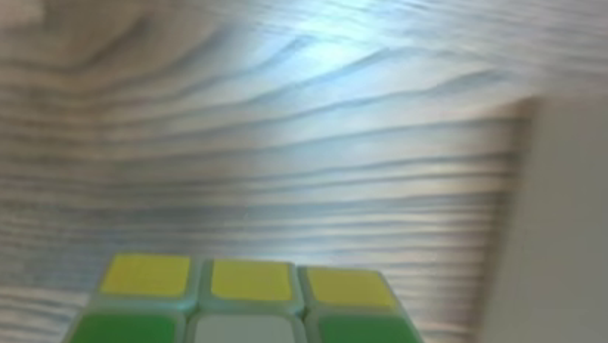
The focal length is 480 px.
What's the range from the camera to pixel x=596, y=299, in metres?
0.166 metres.
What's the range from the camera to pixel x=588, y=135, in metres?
0.181 metres.
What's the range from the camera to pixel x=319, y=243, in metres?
0.214 metres.
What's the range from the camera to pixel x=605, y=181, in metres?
0.170 metres.
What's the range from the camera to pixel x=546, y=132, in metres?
0.203 metres.
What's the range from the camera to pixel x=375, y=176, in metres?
0.211 metres.
